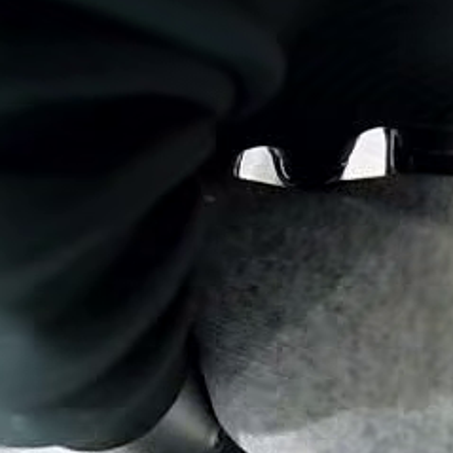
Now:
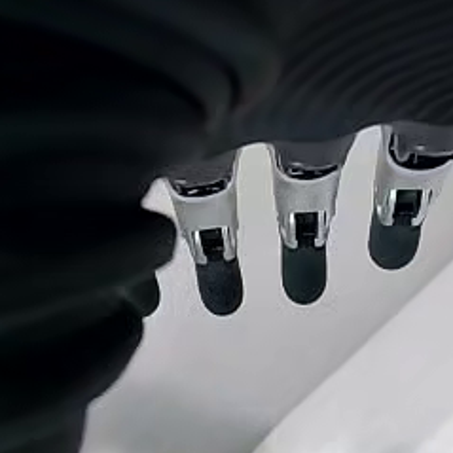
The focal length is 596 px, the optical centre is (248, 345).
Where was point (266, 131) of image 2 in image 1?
on the gripper
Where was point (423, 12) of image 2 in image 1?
on the gripper
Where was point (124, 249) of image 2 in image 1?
on the gripper
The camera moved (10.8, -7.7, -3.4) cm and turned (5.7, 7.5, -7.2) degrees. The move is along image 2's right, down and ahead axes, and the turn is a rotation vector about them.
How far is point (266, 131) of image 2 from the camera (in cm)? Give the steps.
Same point in image 1: it moves with the camera, so can't triangulate
Depth ≈ 8.8 cm
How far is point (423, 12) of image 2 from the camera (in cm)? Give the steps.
Same point in image 1: it moves with the camera, so can't triangulate
Depth ≈ 6.9 cm
